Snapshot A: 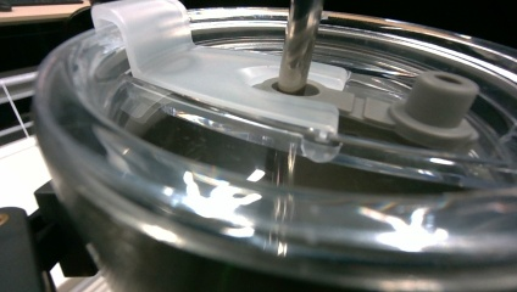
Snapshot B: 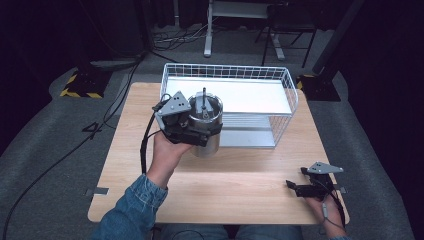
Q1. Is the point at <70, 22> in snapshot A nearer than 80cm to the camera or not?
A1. no

